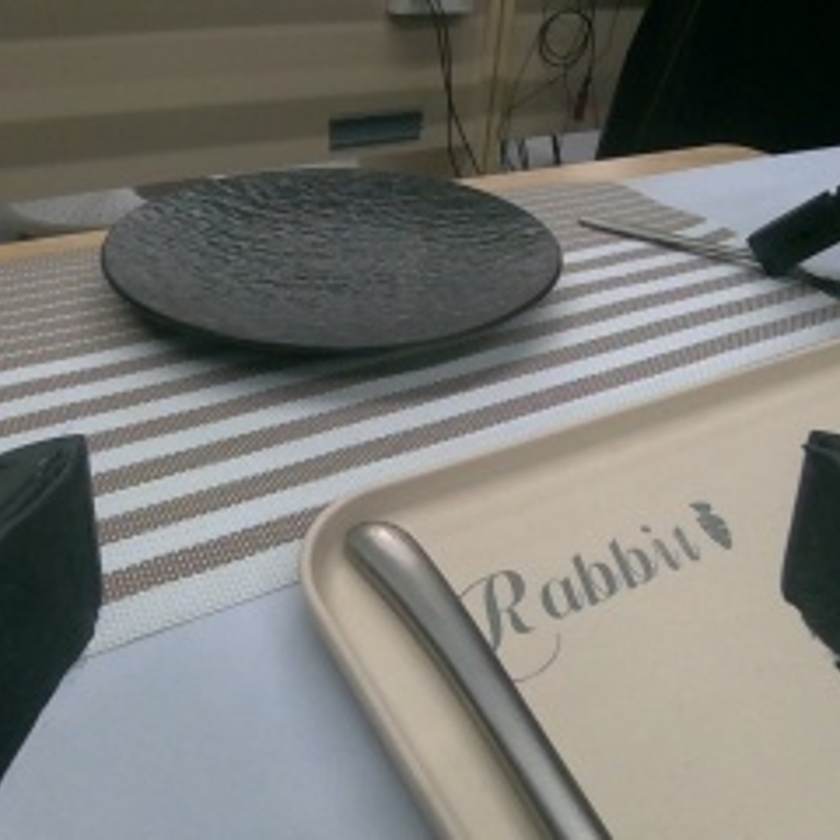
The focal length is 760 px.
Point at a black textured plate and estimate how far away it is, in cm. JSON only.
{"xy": [327, 260], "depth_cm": 36.2}
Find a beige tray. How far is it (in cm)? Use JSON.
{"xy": [719, 740], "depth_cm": 16.6}
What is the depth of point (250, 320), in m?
0.301
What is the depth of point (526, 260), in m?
0.342
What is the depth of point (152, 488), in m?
0.235
